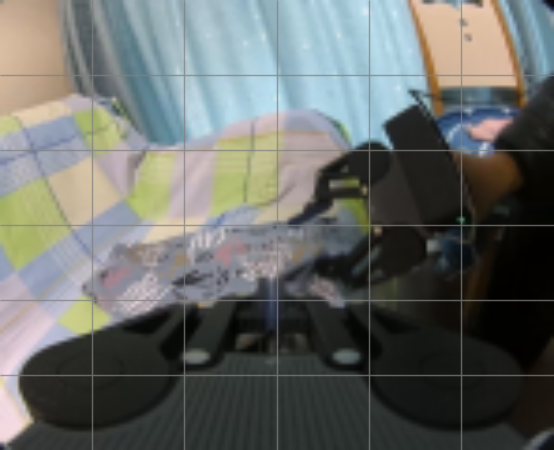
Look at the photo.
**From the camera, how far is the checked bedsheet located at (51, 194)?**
Maybe 0.399 meters.

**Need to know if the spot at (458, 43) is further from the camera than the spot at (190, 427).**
yes

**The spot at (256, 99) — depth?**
Roughly 0.667 meters.

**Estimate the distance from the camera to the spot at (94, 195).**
It's 0.503 meters away.

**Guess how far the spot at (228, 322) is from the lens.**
I'd estimate 0.078 meters.

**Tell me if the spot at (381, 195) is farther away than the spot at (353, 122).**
no

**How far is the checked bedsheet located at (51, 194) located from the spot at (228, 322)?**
roughly 0.579 meters

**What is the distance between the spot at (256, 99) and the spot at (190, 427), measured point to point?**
0.744 meters

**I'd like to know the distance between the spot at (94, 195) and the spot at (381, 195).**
I'd say 0.608 meters.

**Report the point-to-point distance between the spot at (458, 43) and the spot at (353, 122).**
Somewhere around 0.447 meters.

